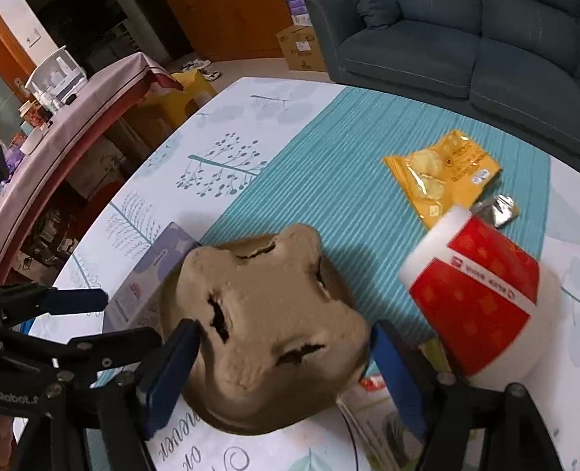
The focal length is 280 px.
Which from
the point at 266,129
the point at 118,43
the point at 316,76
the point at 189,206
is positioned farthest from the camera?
the point at 118,43

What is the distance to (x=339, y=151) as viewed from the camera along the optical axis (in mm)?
218

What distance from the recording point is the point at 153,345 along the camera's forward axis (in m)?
0.12

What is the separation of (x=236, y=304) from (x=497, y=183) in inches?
7.88

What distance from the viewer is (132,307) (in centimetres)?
15.0

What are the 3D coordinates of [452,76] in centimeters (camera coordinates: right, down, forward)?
(62.1, -61.7, 77.8)

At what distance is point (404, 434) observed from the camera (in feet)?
0.34

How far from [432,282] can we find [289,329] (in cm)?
6.4

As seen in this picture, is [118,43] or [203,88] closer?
[203,88]

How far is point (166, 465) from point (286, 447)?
90 millimetres

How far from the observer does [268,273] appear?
0.355ft

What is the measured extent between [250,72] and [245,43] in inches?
15.36

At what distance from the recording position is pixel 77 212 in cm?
109.2

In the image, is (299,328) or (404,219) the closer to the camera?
(299,328)

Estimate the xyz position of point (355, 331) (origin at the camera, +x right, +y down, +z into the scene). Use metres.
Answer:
(0.026, 0.037, 0.099)

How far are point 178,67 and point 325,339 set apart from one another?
3497 millimetres

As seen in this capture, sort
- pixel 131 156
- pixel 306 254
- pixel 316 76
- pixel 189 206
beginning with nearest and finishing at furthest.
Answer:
pixel 306 254 → pixel 189 206 → pixel 131 156 → pixel 316 76

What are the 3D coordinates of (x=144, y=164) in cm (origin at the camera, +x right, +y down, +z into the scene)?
(-18.6, -9.4, 30.8)

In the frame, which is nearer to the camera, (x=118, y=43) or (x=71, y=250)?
(x=71, y=250)

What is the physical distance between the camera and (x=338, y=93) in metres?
0.27

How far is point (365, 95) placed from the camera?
25.4cm

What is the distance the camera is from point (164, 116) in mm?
1042

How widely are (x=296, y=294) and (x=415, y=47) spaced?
1.20 metres
